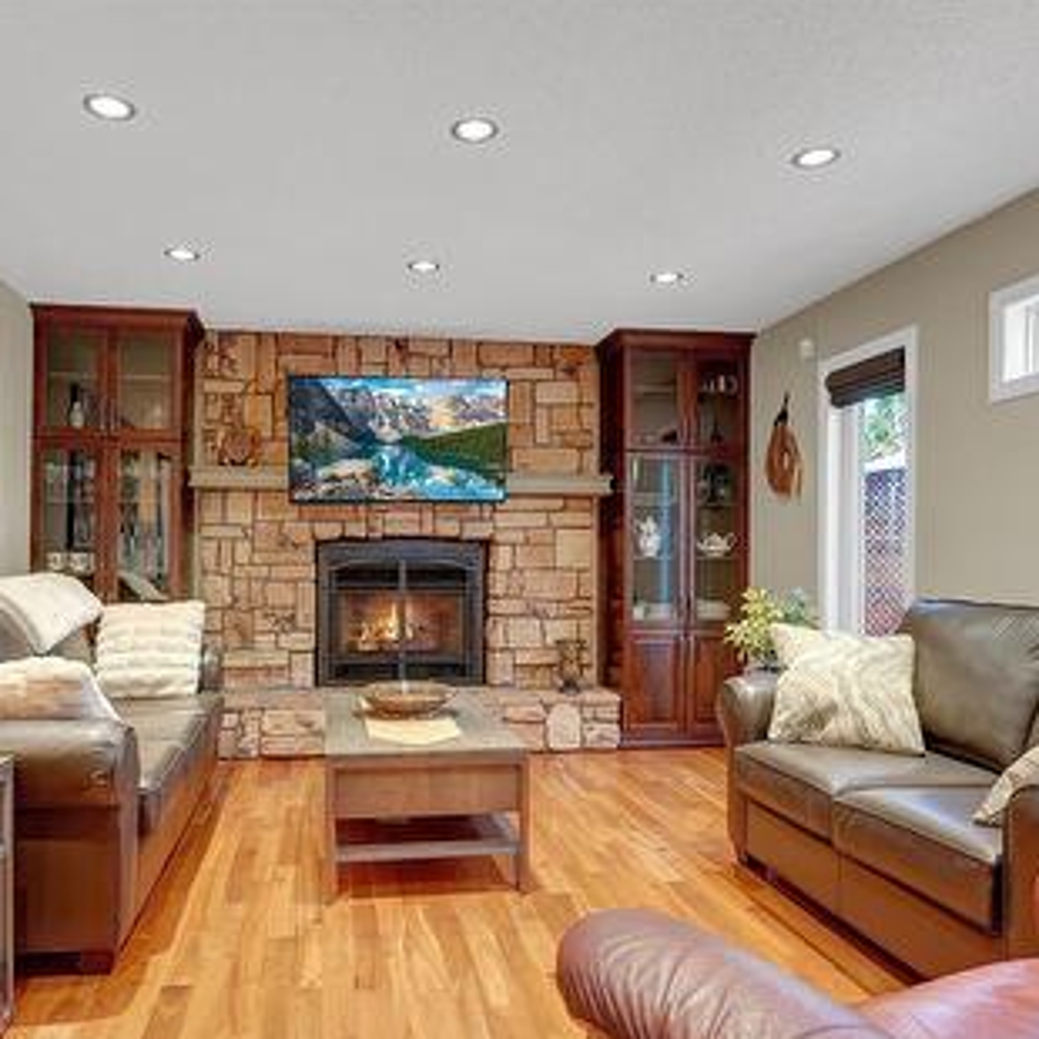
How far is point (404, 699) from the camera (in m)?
3.074
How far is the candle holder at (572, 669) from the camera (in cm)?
498.8
